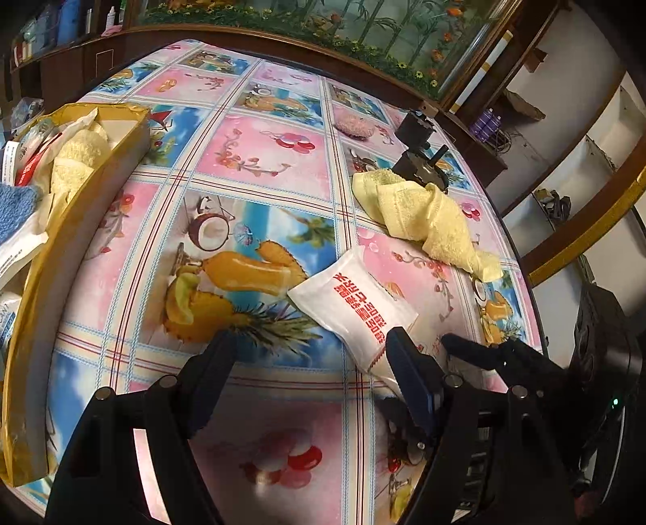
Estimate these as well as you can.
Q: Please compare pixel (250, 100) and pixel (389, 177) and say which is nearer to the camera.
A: pixel (389, 177)
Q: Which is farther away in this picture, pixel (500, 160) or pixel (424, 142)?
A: pixel (500, 160)
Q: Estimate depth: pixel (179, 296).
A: roughly 13.7 cm
